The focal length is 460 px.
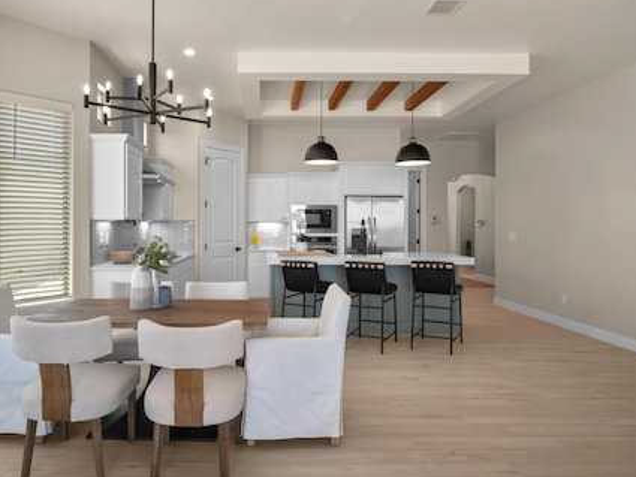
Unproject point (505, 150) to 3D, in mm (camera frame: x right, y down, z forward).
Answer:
(2796, -1351, 7406)

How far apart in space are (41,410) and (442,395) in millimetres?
2806

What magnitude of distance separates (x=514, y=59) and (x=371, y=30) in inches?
64.4

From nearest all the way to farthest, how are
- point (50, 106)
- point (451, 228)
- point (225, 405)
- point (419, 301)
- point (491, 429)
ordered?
1. point (225, 405)
2. point (491, 429)
3. point (50, 106)
4. point (419, 301)
5. point (451, 228)

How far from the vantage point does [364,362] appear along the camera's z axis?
178 inches

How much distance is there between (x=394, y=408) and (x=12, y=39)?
4.25 m

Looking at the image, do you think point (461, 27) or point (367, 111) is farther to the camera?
point (367, 111)

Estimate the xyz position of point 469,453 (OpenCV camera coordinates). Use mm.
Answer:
(849, 1234, 2815)

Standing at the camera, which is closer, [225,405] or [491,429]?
[225,405]

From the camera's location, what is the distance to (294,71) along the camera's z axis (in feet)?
15.1

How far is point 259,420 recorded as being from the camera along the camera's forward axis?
268 centimetres

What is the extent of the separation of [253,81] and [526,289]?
482 centimetres

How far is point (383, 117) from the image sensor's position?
7084mm

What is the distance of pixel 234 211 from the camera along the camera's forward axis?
23.3ft

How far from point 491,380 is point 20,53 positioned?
4885 mm

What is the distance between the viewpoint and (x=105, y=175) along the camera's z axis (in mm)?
4176

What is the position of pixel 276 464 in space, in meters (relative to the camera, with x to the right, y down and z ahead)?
(-0.24, 1.24, 2.56)

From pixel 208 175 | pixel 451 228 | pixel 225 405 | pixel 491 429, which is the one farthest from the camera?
pixel 451 228

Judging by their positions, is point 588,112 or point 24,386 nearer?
point 24,386

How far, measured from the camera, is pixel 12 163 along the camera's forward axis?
365 centimetres

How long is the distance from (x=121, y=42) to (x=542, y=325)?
5.95 metres

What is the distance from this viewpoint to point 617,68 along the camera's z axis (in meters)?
5.25

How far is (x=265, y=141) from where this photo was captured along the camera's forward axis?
312 inches
